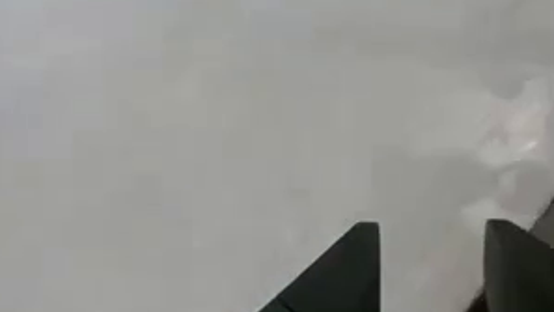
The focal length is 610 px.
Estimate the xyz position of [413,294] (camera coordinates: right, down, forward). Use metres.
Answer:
(0.083, 0.083, 0.359)

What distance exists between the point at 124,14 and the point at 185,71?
0.101 ft

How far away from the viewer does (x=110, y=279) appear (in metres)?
0.23

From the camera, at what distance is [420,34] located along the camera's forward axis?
0.32 meters

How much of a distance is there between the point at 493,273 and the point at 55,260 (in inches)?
6.37

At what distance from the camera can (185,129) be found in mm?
235

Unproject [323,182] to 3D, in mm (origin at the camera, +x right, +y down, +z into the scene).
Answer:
(23, 12, 289)

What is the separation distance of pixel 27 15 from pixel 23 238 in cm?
6.8

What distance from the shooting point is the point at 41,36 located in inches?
7.69

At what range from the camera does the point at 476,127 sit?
377 millimetres

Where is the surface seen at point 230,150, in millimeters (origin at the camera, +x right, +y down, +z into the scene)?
(-17, -2, 250)

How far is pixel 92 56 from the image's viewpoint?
0.678 ft

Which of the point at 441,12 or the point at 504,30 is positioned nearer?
the point at 441,12

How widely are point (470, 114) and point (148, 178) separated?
22.2cm

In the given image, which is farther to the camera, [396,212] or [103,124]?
[396,212]

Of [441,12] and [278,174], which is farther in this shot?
[441,12]

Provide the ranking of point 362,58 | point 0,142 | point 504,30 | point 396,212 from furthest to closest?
point 504,30 > point 396,212 > point 362,58 > point 0,142

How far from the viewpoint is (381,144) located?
315 mm

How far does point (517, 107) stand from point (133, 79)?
0.29 metres

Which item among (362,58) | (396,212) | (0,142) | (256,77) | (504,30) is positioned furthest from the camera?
(504,30)

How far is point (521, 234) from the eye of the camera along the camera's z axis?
89 mm

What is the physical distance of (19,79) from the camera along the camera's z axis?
0.636ft

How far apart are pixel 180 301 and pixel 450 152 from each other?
19.2cm
